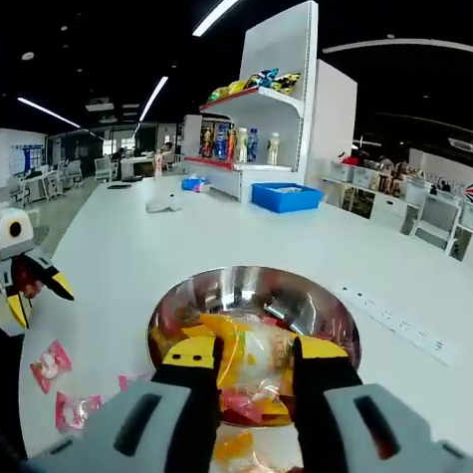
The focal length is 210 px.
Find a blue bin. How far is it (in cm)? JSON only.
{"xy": [285, 197], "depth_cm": 81.1}
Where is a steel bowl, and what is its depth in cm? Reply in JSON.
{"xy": [328, 315], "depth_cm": 21.2}
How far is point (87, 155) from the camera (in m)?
4.51
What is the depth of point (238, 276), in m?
0.26
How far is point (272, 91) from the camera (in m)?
0.79
